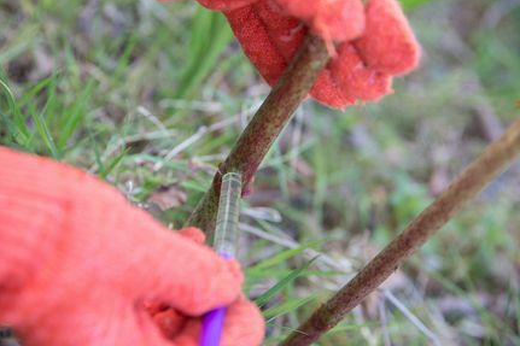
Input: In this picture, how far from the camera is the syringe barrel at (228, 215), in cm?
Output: Roughly 63 centimetres from the viewpoint.
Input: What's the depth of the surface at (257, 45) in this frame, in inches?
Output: That's 26 inches.
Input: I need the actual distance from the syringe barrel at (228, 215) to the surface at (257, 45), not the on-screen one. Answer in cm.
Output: 12 centimetres
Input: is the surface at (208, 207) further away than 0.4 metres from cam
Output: Yes
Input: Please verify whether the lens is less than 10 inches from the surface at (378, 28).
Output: No
